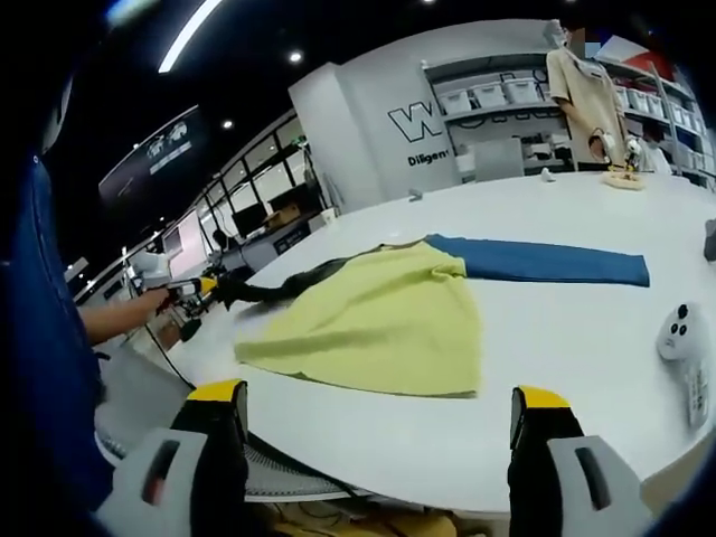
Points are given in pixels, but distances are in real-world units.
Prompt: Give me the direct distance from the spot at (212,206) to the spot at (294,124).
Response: ~135.9 in

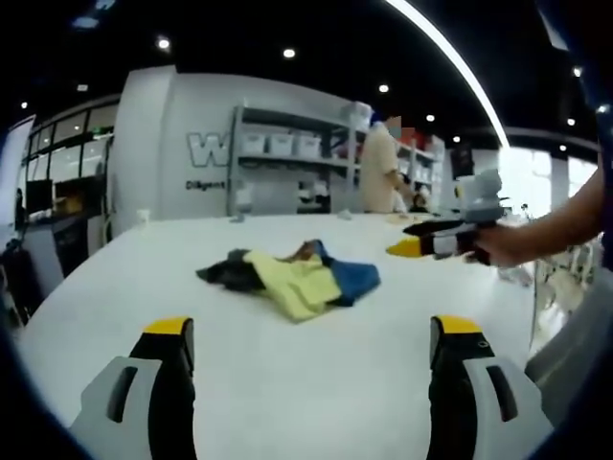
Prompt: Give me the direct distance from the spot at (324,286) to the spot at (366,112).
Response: ~124.1 in

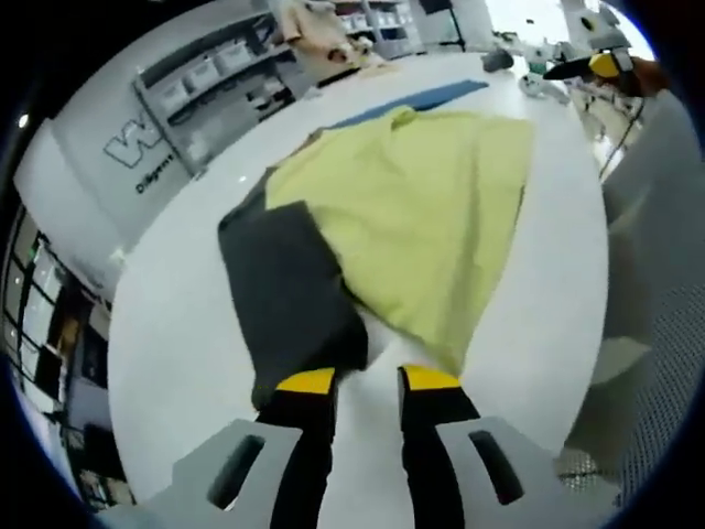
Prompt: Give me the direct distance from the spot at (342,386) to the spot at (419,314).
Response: ~3.0 in

